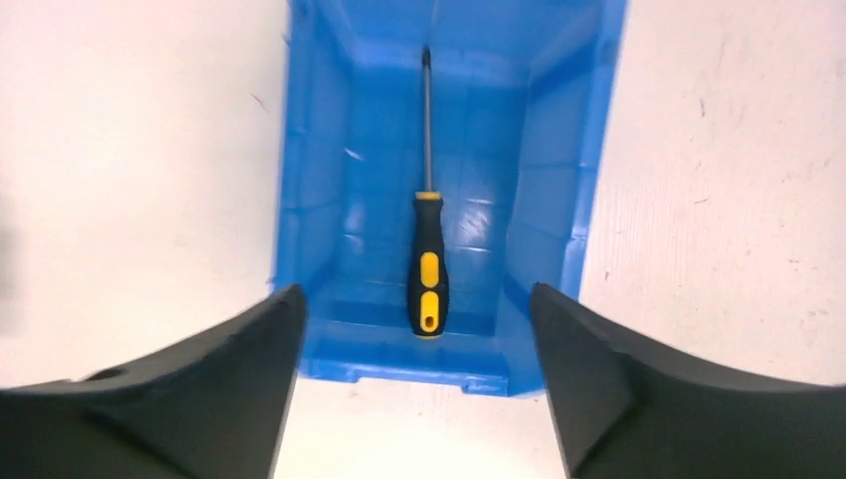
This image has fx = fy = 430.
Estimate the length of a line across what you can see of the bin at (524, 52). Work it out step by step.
Actual size ~ 15.2 cm
Opposite edges: (281, 181), (592, 199)
Size in the image = sqrt((592 - 281)**2 + (199 - 181)**2) = 312 px
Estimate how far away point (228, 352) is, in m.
0.091
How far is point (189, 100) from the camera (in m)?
0.311
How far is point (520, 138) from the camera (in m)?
0.315
